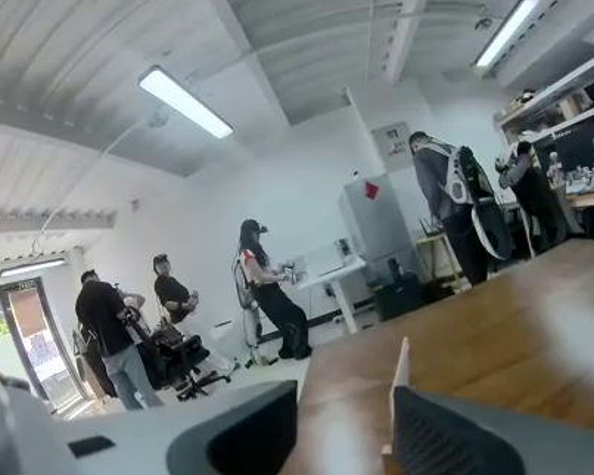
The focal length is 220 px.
<question>Please verify whether the lens is less than 6 m from pixel (186, 322). Reply YES or NO.</question>
<answer>YES</answer>
<question>Tell me the distance between the camera and pixel (279, 369). Reply in plain English.</question>
<answer>I'd say 2.07 m.</answer>
<question>i need the depth for pixel (189, 269)
Reply in plain English.</question>
<answer>Somewhere near 3.23 m.</answer>
<question>Find the real distance, not the image one, between pixel (344, 368) and pixel (403, 267). Reply in plain English.</question>
<answer>Roughly 1.92 m in a straight line.</answer>
<question>Estimate the distance that separates pixel (280, 136) and pixel (512, 360). Reply in plain English.</question>
<answer>That's roughly 3.30 m.</answer>
<question>How far does the camera sit from pixel (280, 136)? Reply in plain English.</question>
<answer>3.05 m from the camera.</answer>
